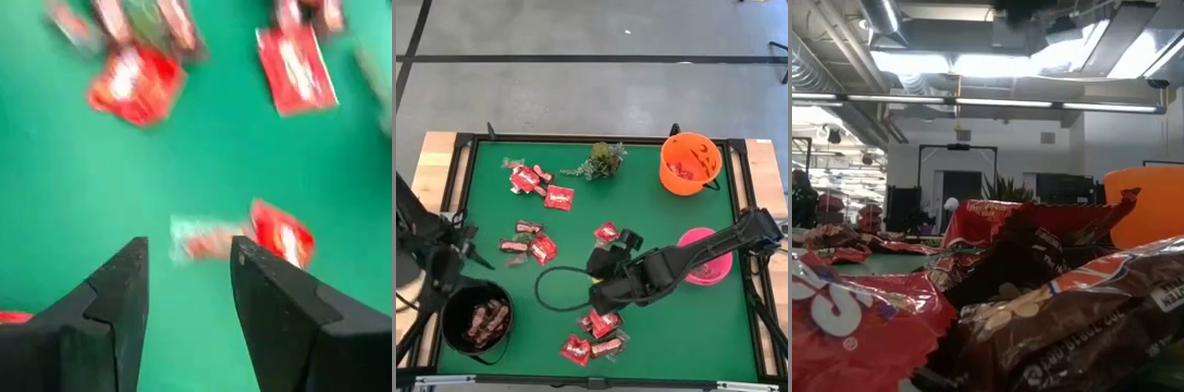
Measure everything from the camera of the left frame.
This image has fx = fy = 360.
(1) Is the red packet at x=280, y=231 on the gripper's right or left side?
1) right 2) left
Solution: 1
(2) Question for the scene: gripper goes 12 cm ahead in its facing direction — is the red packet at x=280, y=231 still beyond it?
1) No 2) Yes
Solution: 2
